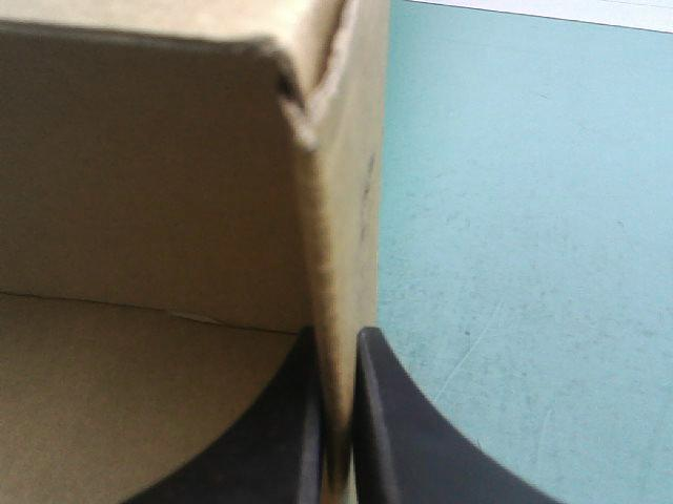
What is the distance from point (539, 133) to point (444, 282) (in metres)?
0.139

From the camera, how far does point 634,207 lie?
0.998ft

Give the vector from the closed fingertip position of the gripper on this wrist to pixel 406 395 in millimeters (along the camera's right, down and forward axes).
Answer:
(11, -4, -34)

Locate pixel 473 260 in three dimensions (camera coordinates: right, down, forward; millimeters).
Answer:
(76, 18, 285)

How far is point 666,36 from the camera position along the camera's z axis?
413 millimetres

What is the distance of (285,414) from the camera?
0.082 m

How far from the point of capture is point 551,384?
24.1 cm

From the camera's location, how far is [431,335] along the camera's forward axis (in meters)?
0.258

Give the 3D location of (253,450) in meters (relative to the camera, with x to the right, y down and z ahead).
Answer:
(-0.011, 0.030, 0.071)

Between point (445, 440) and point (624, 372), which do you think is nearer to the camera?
point (445, 440)

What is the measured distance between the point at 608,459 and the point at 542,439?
0.027m

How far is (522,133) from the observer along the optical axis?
348 millimetres

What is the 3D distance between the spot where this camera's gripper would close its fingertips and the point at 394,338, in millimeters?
140

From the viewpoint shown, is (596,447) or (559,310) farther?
(559,310)

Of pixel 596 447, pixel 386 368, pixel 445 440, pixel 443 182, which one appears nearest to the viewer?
pixel 445 440

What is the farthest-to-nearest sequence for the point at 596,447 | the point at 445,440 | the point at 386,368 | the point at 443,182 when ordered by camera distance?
the point at 443,182, the point at 596,447, the point at 386,368, the point at 445,440

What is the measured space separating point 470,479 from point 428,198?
0.845ft

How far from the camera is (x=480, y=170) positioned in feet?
1.074

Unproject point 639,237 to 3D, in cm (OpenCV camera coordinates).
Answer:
(16.9, 0.6, 29.1)

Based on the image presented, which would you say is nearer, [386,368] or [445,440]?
[445,440]

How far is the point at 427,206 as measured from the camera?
0.311 metres

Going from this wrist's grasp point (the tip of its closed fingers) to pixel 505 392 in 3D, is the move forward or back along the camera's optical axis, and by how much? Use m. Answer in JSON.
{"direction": "forward", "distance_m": 0.117}

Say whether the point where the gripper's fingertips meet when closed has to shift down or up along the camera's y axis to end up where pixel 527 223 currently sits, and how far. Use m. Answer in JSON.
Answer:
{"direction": "up", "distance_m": 0.035}

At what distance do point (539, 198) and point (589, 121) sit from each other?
0.277ft

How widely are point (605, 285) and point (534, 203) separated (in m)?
0.062

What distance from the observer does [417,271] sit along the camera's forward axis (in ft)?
0.926
